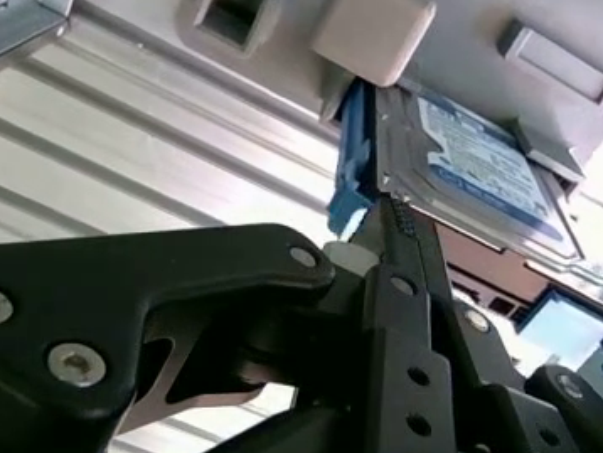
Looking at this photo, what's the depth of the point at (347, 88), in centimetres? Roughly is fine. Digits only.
30

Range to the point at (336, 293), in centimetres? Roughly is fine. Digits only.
12

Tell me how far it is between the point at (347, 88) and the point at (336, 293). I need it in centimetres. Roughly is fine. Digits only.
20

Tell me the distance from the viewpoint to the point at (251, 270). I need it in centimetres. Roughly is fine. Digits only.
10

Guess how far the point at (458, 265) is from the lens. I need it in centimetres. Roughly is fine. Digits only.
21

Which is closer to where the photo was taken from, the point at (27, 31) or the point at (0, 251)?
point at (0, 251)

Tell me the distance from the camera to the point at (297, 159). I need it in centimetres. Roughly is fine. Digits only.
37

